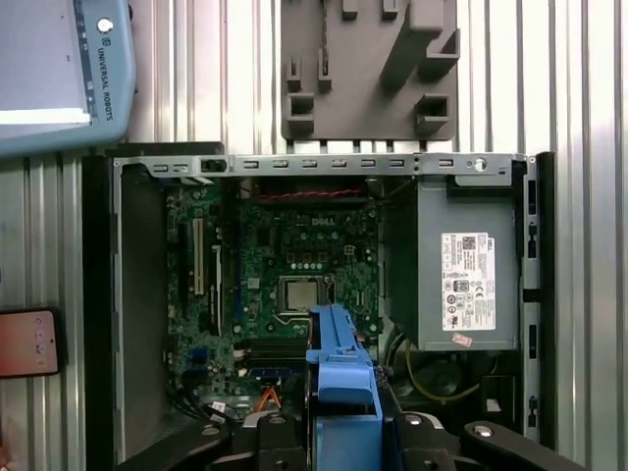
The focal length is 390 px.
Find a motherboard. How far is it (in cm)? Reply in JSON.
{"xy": [251, 260], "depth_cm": 44.8}
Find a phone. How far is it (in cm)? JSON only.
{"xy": [29, 342], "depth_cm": 45.0}
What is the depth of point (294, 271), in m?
0.447
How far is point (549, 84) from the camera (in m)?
0.464
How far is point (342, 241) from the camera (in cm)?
44.8
